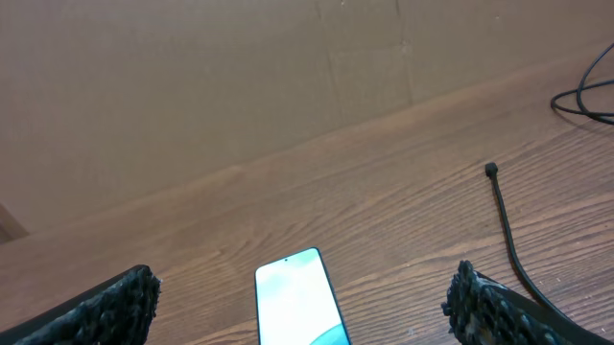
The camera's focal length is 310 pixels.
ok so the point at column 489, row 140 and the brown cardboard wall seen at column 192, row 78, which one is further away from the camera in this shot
The brown cardboard wall seen at column 192, row 78.
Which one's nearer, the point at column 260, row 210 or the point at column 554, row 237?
The point at column 554, row 237.
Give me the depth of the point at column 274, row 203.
Approximately 466 millimeters.
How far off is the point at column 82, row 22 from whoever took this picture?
Approximately 488 millimeters.
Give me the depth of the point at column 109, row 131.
Approximately 564 millimeters.
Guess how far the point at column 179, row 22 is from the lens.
Approximately 512 millimeters.
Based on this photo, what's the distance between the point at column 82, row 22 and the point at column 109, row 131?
Approximately 180 millimeters.
